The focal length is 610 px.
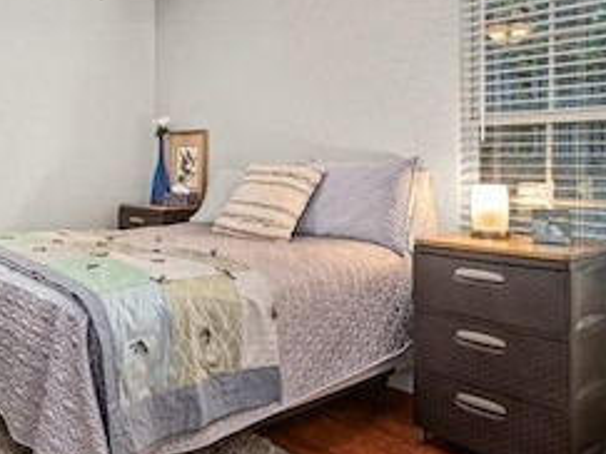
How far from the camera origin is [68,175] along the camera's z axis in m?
4.16

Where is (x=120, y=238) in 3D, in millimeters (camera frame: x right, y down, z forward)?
(-927, 61, 3011)

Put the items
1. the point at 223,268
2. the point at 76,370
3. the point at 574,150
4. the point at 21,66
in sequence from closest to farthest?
the point at 76,370 → the point at 223,268 → the point at 574,150 → the point at 21,66

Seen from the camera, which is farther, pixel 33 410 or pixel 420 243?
pixel 420 243

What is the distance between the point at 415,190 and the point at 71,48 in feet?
8.30

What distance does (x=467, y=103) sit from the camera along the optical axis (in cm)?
321

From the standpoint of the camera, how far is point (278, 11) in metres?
3.89

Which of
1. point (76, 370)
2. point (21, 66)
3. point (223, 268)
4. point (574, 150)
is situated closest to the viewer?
point (76, 370)

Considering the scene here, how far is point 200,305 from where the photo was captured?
214 cm

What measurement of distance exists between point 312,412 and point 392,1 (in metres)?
2.09

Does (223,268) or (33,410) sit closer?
(33,410)

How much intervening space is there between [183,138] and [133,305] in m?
2.78

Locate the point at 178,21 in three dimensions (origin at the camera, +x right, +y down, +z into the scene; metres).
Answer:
(-0.95, -1.57, 4.50)

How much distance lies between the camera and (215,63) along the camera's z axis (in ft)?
14.1

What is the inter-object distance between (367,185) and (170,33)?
2232 millimetres

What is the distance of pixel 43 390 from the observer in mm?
1946

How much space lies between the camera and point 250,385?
2.30 meters

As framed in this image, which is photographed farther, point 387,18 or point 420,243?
point 387,18

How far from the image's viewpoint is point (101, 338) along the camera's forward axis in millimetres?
1825

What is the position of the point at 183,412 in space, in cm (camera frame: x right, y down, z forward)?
(-41, 61, 205)

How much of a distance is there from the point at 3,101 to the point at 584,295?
3244 millimetres

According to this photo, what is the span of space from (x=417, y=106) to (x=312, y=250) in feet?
3.28

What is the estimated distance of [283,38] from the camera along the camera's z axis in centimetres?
389
